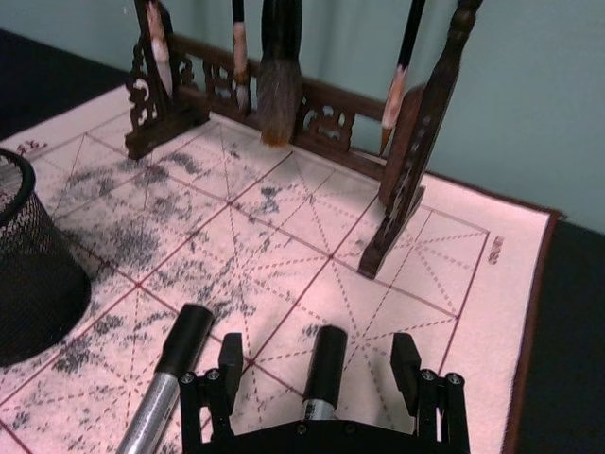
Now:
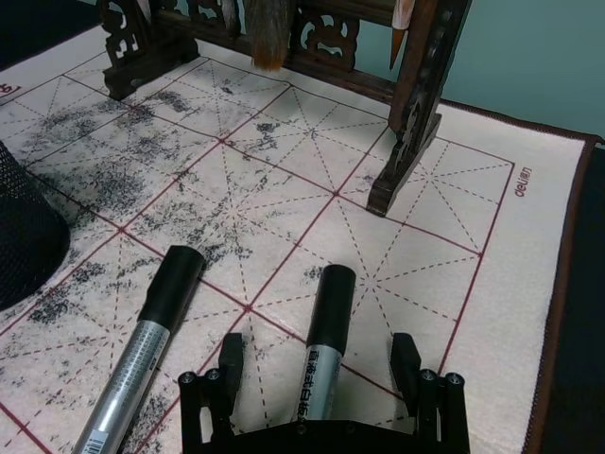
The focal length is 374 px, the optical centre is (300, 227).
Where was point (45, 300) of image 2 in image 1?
[68, 350]
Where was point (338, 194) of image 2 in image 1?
[333, 257]
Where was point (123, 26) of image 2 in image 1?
[146, 97]
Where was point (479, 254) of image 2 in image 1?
[456, 317]
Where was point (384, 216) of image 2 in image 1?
[373, 278]
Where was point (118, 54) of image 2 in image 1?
[140, 121]
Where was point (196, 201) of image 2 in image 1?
[205, 260]
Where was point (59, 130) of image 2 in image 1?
[82, 187]
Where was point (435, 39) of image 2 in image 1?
[417, 137]
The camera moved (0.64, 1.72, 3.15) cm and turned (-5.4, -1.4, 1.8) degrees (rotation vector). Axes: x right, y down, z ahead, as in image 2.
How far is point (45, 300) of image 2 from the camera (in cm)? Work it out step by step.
Match in image 1: (68, 350)
Lens distortion: small
With the camera's turn undone = (68, 350) rotated by (5.4, 1.4, -1.8) degrees = (90, 317)
Disparity in x = 90 - 45 = 45 px
Pixels from centre = 90 - 300 = -210 px
Depth = (focal length * move right - pixels from centre * move ahead) / disparity = (374 * 0.64 - (-210) * 3.15) / 45 = (239.36 - (-661.5)) / 45 = 900.86 / 45 = 20.0 cm
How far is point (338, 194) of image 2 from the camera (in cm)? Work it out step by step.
Match in image 1: (333, 257)
Lens distortion: small
With the camera's turn undone = (333, 257) rotated by (5.4, 1.4, -1.8) degrees = (342, 221)
Disparity in y = 221 - 194 = 27 px
Pixels from centre = 221 - 227 = -6 px
Depth = (focal length * move down - pixels from centre * move ahead) / disparity = (374 * 1.72 - (-6) * 3.15) / 27 = (643.28 - (-18.9)) / 27 = 662.18 / 27 = 24.5 cm
